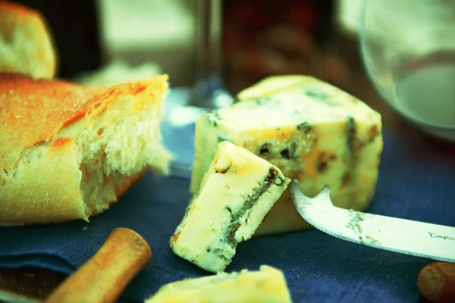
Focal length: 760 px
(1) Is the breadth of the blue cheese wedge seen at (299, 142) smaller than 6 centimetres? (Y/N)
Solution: N
